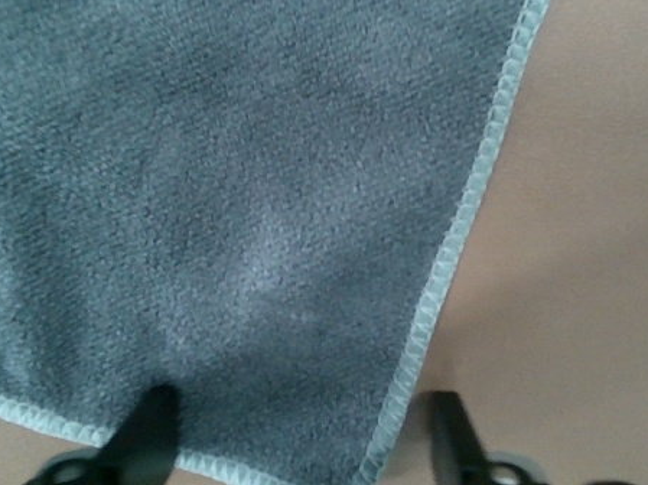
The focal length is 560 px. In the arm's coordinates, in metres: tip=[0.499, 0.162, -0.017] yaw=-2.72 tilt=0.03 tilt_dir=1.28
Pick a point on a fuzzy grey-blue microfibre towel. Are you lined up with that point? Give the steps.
Fuzzy grey-blue microfibre towel: pixel (195, 100)
Spot straight below the gripper: (308, 413)
Error right in the picture ≈ -0.024 m
Error up in the picture ≈ 0.090 m
Picture right, in the arm's axes = (cos(yaw), sin(yaw)) = (cos(-2.72), sin(-2.72)) = (-0.912, -0.409)
Picture up, in the arm's axes = (-sin(yaw), cos(yaw)) = (0.409, -0.912)
Move = error right × picture right + error up × picture up = -0.024 × (-0.912, -0.409) + 0.090 × (0.409, -0.912) = (0.059, -0.072) m
Goal = tip + move = (0.499, 0.162) + (0.059, -0.072) = (0.558, 0.090) m
Distance to move = √(0.059² + (-0.072)²) = 0.093 m
Lined up (within 0.02 m)? 0.093 ≥ 0.02, so no
